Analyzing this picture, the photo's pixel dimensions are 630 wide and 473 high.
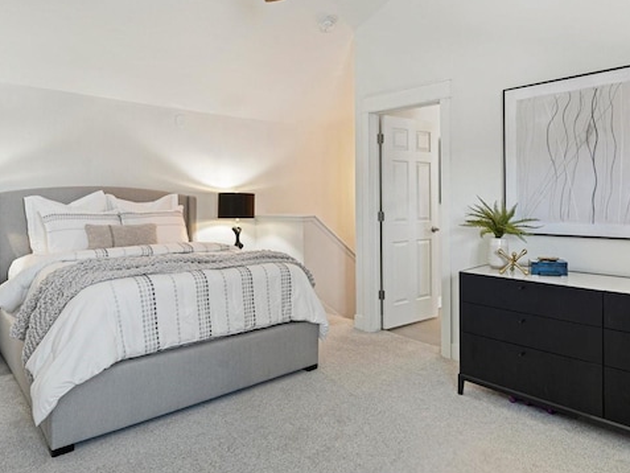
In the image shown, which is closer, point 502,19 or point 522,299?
point 522,299

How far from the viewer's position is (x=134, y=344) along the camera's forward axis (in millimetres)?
2492

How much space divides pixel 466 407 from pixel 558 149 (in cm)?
165

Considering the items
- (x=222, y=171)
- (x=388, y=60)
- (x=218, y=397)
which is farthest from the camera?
(x=222, y=171)

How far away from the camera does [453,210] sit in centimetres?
343

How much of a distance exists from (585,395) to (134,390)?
2309 mm

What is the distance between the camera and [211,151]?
514cm

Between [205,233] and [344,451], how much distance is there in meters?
3.33

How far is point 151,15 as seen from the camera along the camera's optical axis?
370 centimetres

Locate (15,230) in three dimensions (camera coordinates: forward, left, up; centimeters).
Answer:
(393, 244, 6)

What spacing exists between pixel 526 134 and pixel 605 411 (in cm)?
167

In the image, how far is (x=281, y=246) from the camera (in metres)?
5.03

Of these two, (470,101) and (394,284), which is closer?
(470,101)

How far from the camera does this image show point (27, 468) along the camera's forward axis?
7.26 feet

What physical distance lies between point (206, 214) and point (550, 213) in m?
3.51

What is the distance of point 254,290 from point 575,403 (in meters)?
1.90

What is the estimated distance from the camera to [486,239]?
3.24m

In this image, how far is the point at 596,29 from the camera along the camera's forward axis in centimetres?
260

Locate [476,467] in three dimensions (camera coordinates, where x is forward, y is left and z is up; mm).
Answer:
(2110, -727, -1032)

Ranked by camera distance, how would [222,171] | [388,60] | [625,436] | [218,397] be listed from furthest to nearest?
[222,171]
[388,60]
[218,397]
[625,436]

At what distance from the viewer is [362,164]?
4.19 m

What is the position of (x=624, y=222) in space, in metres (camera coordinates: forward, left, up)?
(2.53, -1.73, 0.08)

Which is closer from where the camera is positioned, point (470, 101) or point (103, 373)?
point (103, 373)
